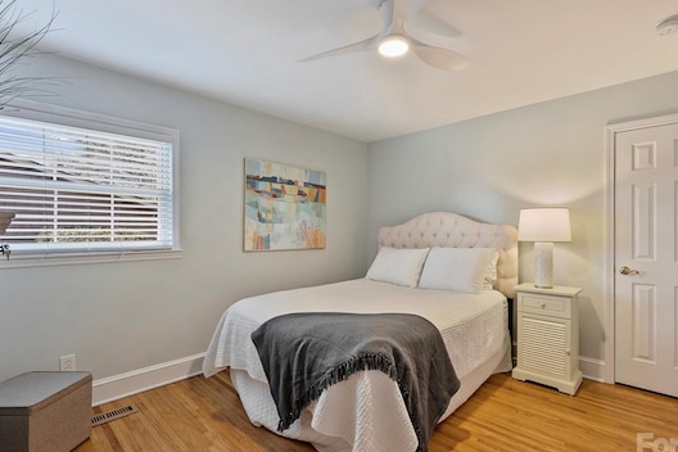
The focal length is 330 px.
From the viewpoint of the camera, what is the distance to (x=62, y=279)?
2378 millimetres

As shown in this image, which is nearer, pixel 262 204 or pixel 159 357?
pixel 159 357

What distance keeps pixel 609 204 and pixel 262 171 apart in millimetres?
3134

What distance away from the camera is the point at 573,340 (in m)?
2.51

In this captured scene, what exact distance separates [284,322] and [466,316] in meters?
1.26

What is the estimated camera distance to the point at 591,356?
270cm

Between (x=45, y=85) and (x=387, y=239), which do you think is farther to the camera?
(x=387, y=239)

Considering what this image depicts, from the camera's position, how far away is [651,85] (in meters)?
2.49

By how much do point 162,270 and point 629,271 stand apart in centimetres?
379

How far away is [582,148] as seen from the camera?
2802mm

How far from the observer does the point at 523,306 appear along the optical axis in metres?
2.73

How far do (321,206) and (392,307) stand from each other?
1882 mm

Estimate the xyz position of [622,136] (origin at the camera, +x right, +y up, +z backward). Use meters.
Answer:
(2.31, 0.73, -2.60)

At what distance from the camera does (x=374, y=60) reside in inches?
94.2

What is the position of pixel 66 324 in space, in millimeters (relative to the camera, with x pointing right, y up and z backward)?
(-1859, -677, -2382)

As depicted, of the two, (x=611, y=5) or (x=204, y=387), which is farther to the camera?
(x=204, y=387)

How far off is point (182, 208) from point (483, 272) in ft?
8.86

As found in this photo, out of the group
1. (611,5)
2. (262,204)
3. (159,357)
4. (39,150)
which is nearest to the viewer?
(611,5)

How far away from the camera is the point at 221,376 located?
2.90 m

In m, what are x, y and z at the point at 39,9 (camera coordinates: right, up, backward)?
(-1.61, 1.17, -1.93)

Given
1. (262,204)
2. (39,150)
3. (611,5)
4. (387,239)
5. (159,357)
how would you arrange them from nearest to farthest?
1. (611,5)
2. (39,150)
3. (159,357)
4. (262,204)
5. (387,239)

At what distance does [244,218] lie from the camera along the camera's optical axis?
3.30 metres

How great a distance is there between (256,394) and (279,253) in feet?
5.32
